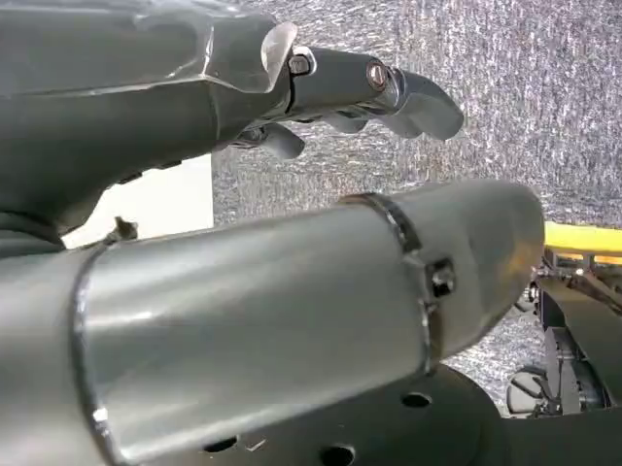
the depth at the spot at pixel [369, 161]?
1. 45.2 centimetres
2. 73.4 centimetres

2

The spot at pixel [571, 245] and the spot at pixel [575, 357]: which of them is farther from the lens?
1. the spot at pixel [575, 357]
2. the spot at pixel [571, 245]

2

The spot at pixel [418, 149] is how far from the camera?
1. 95.4 centimetres
2. 46.4 centimetres
3. 136.8 centimetres
4. 66.5 centimetres

4

Assess if the spot at pixel [432, 176] is at a larger distance from the camera than the spot at pixel [582, 327].
1. Yes
2. No

1

Estimate depth: the spot at pixel [599, 368].
1. 24.1 centimetres
2. 47.6 centimetres
3. 12.2 centimetres

1

how far between the spot at pixel [582, 327] and the spot at pixel [418, 149]
1. 64.2 centimetres
2. 98.5 centimetres
3. 27.3 centimetres
4. 41.9 centimetres

4

distance from the spot at pixel [599, 368] to the spot at pixel [575, 357]?
1. 3.7 centimetres
2. 8.6 centimetres
3. 2.4 centimetres
4. 5.6 centimetres

1

